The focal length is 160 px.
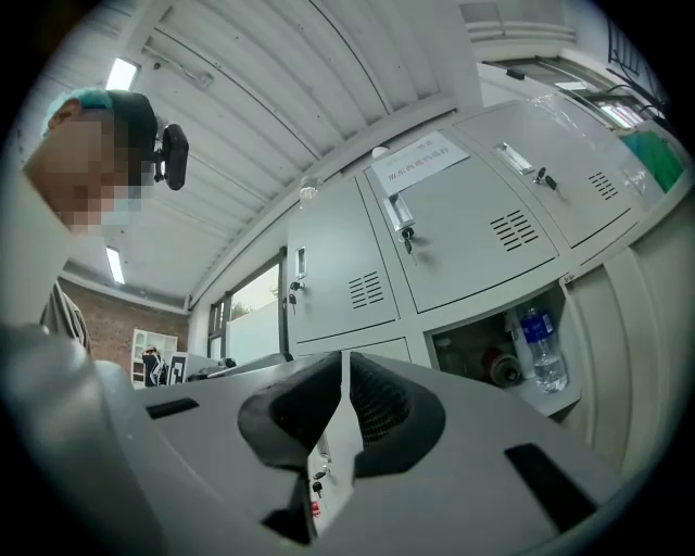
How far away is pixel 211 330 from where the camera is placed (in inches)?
107.68

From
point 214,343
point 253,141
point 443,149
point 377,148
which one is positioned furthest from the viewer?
point 214,343

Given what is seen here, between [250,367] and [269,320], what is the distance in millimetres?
1801

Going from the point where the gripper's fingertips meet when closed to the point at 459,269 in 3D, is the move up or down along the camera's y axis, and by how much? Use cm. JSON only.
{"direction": "up", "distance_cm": 6.4}

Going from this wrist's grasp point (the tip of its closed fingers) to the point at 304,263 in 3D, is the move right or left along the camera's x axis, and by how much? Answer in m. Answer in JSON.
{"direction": "left", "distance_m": 0.112}

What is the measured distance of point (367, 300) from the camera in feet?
1.031

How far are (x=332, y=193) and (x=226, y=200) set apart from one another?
1648 mm

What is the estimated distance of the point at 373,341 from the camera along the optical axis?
0.284 meters

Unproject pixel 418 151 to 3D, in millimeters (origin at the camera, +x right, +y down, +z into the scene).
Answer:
(182, -322, 345)

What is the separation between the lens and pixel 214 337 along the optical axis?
2.513m

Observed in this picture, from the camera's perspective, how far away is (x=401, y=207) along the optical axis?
13.02 inches

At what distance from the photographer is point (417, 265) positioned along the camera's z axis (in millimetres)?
280

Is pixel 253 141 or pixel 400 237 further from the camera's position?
pixel 253 141

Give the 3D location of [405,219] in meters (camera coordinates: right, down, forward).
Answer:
(0.118, -0.116, 0.317)

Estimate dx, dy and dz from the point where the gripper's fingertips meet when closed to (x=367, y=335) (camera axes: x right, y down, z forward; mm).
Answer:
(44, 55, 186)

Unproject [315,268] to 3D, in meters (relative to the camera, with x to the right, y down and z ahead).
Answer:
(-0.083, -0.020, 0.419)

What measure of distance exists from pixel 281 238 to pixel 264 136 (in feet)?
3.321

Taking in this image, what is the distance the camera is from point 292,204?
4.807 ft

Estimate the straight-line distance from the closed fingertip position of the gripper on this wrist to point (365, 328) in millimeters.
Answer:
204

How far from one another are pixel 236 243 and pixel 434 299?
7.466 feet

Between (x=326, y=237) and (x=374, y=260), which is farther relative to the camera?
(x=326, y=237)

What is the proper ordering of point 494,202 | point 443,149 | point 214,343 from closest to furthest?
point 494,202 → point 443,149 → point 214,343

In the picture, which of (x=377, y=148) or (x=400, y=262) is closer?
(x=400, y=262)

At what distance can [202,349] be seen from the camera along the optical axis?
2.472 meters

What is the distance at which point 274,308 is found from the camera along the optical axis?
5.714 ft

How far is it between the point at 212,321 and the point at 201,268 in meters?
1.227

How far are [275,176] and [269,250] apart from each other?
855 millimetres
